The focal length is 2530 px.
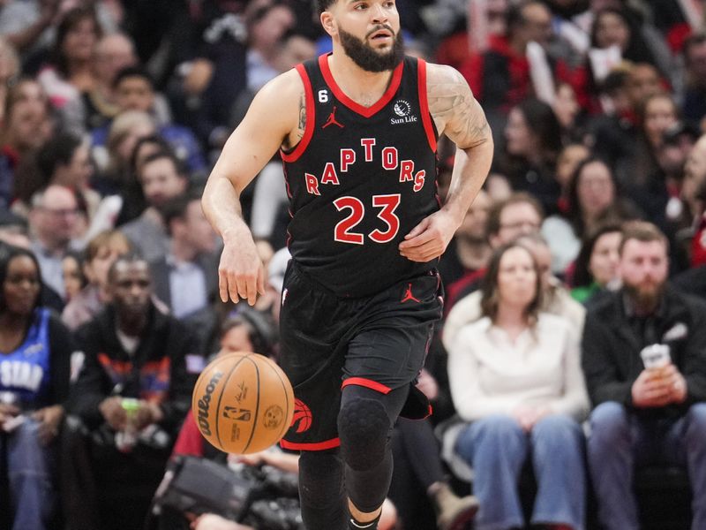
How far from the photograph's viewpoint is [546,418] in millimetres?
14727

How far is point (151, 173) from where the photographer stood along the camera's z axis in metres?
19.6

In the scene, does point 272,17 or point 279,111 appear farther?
point 272,17

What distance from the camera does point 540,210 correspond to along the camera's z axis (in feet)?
59.2

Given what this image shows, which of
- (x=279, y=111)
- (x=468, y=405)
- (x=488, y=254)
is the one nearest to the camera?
(x=279, y=111)

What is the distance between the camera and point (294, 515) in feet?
45.4

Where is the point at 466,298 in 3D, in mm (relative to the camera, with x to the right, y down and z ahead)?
(730, 213, 16297)

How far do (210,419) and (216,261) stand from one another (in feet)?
25.2

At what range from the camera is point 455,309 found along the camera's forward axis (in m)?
16.2

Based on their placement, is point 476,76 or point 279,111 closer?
point 279,111

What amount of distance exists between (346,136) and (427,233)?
53cm

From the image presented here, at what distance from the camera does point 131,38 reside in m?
26.2

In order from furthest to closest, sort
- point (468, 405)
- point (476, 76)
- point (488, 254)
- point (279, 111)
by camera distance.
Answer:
point (476, 76)
point (488, 254)
point (468, 405)
point (279, 111)

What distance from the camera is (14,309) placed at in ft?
50.8

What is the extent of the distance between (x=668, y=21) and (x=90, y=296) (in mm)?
12117

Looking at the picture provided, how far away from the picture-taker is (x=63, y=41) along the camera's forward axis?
23.0 meters

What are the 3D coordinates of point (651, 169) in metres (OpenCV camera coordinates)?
(2.47, -0.79, 20.94)

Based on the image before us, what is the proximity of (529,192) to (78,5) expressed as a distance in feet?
19.8

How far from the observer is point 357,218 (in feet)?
34.1

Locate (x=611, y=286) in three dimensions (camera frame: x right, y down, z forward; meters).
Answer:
(1.70, 0.14, 16.70)

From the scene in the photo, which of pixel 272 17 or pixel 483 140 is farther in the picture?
pixel 272 17

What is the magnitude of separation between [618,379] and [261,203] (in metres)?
5.13

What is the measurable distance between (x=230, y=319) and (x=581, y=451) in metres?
2.32
